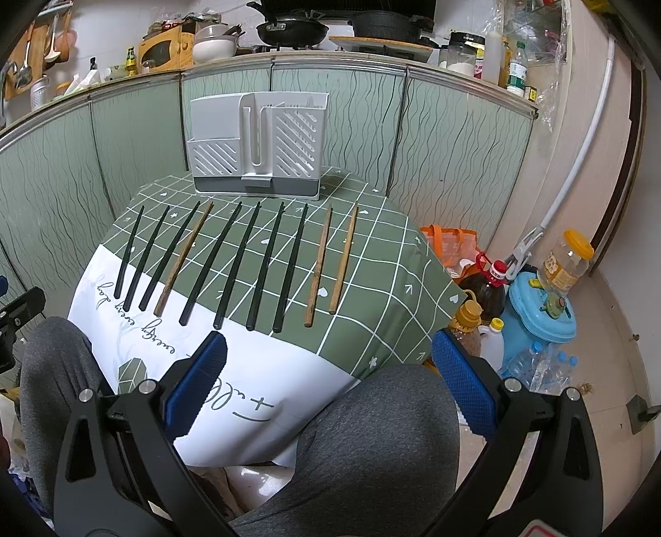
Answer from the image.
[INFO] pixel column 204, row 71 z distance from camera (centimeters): 70
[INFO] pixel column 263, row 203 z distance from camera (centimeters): 41
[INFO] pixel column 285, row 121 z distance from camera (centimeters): 35
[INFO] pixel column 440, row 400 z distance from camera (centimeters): 19
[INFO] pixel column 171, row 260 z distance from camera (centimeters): 29
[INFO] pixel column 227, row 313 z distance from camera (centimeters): 24
